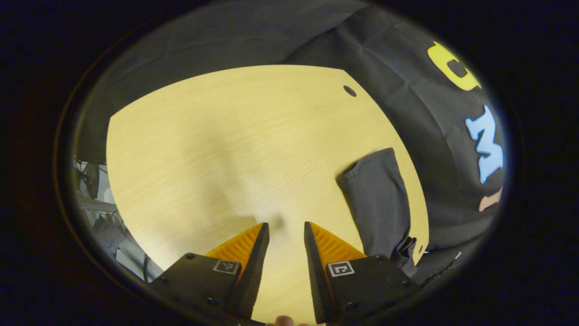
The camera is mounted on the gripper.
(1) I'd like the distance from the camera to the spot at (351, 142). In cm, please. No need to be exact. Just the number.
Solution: 31
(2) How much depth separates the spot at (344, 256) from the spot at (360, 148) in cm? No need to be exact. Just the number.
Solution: 24
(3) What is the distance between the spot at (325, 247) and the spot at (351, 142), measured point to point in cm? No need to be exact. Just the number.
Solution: 28
